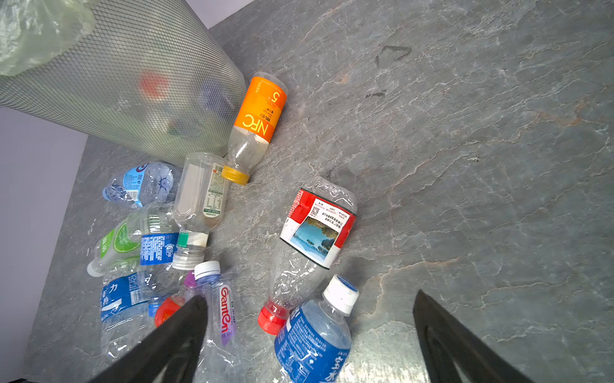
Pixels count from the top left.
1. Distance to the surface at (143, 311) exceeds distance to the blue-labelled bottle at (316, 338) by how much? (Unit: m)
0.128
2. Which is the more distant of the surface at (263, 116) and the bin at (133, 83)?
surface at (263, 116)
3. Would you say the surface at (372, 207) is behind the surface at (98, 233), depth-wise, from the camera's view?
Nope.
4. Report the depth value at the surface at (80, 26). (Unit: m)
0.185
